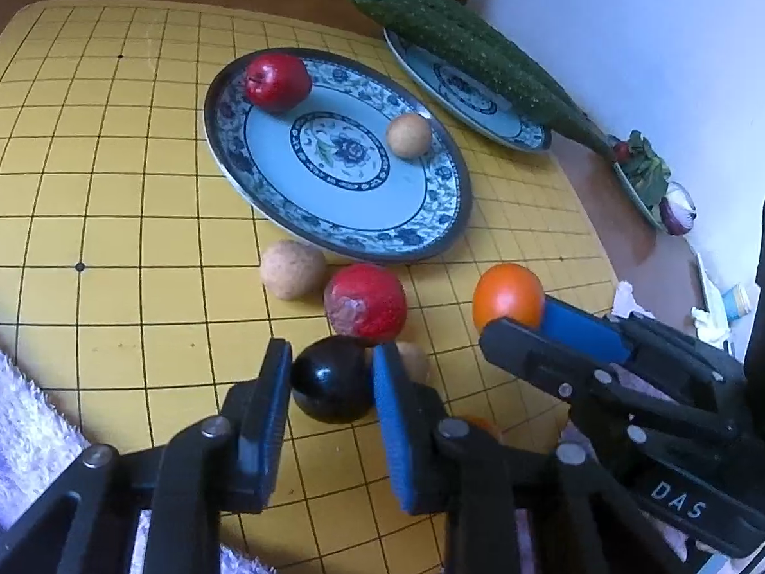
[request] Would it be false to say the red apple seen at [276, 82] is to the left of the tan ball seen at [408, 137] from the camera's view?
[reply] no
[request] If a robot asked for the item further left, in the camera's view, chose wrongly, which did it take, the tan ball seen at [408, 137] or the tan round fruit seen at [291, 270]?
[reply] the tan ball
